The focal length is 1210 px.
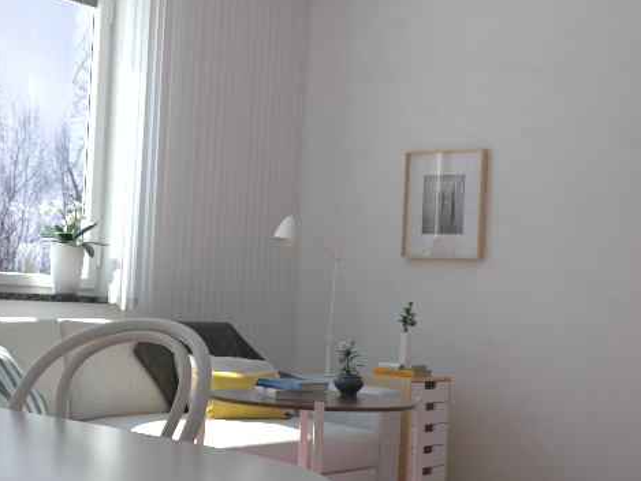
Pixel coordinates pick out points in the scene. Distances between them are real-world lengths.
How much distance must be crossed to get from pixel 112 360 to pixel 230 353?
0.74 m

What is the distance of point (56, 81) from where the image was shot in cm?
543

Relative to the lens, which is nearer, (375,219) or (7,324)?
(7,324)

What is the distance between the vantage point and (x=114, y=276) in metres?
5.30

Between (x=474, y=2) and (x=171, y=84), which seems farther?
(x=474, y=2)

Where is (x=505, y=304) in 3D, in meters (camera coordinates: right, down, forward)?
(0.86, 0.30, 5.71)

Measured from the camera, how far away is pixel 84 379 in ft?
15.5

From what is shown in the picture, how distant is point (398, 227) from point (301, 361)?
91 cm

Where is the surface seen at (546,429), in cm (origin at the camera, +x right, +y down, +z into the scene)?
(102, 86, 554)

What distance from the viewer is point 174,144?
5.59m

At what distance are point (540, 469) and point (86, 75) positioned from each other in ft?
9.04

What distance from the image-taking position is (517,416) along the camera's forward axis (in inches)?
222

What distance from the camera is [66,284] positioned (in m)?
5.24

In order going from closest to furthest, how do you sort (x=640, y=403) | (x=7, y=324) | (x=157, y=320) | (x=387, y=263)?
(x=157, y=320) < (x=7, y=324) < (x=640, y=403) < (x=387, y=263)

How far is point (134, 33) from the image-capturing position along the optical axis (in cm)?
536

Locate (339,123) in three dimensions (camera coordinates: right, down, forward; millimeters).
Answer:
(97, -607, 6349)

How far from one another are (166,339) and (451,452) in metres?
4.18

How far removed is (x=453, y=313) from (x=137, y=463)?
464cm

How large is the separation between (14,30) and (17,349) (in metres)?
1.54

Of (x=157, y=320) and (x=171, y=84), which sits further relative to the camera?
(x=171, y=84)

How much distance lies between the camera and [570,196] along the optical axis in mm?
5555

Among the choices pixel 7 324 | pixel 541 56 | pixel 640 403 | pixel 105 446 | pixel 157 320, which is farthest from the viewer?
pixel 541 56

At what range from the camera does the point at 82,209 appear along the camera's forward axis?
5.56 m
